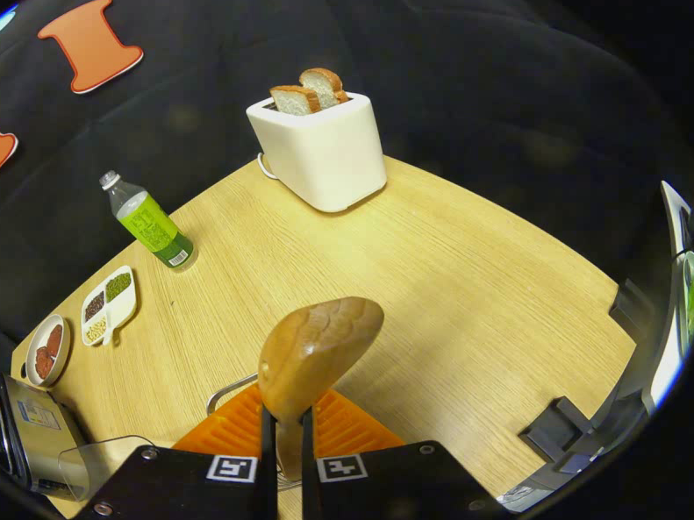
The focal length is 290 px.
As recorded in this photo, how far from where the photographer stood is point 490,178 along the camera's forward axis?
2.147 feet

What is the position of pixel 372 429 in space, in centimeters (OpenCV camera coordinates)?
(1.5, 7.6, 9.4)

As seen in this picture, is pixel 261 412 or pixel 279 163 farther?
pixel 279 163

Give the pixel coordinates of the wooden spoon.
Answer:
(312, 357)

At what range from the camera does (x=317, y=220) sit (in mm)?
398

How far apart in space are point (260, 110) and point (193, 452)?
1.387 ft

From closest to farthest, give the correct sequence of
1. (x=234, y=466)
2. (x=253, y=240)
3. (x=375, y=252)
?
(x=234, y=466)
(x=375, y=252)
(x=253, y=240)

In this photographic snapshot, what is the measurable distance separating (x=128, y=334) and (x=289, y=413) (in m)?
0.384

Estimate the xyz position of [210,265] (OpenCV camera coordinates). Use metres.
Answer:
(-0.203, 0.009, 0.384)

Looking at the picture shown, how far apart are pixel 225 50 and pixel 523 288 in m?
0.705

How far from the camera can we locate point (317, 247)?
1.189 ft

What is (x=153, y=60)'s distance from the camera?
31.5cm

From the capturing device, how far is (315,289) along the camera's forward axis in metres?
0.318

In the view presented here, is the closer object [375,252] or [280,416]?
[280,416]

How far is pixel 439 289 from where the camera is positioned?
0.286 metres

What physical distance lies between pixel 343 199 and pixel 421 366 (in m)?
0.248

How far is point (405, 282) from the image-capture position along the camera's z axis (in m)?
0.301

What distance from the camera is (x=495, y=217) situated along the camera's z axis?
33.3cm
